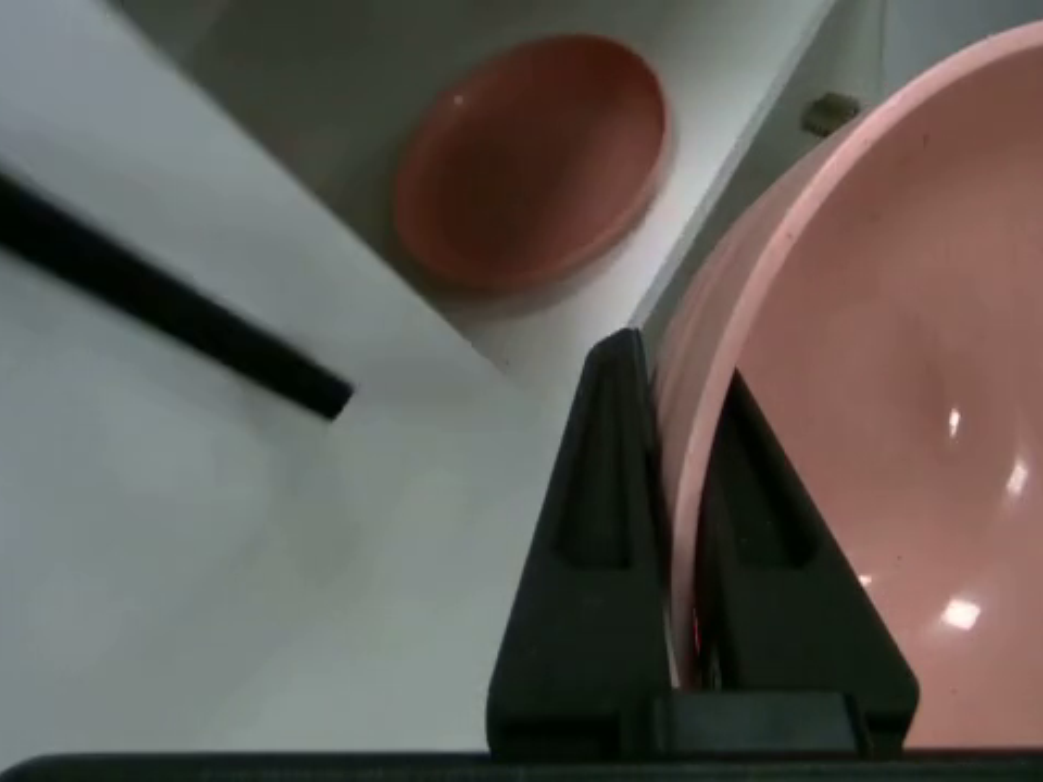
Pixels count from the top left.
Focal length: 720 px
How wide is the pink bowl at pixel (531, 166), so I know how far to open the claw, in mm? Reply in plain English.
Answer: Just about 164 millimeters.
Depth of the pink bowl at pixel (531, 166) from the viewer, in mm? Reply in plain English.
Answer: Estimated at 392 millimeters.
